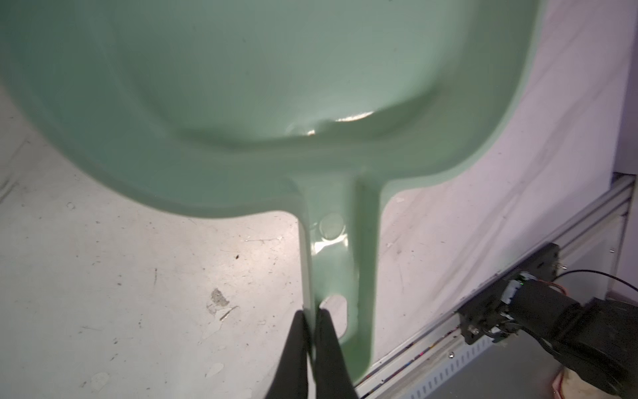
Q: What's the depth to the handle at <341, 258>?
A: About 8.2 cm.
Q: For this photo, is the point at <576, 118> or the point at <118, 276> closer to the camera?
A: The point at <118, 276>, I think.
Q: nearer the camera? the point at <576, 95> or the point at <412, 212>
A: The nearer one is the point at <412, 212>.
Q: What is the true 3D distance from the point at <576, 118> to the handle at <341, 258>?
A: About 42.0 cm apart.
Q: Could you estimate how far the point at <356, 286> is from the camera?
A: Somewhere near 8.9 cm.
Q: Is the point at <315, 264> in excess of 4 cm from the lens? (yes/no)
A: Yes.
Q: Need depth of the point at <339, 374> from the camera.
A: 6.4 cm or so.
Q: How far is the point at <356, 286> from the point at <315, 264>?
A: The distance is about 2.2 cm.
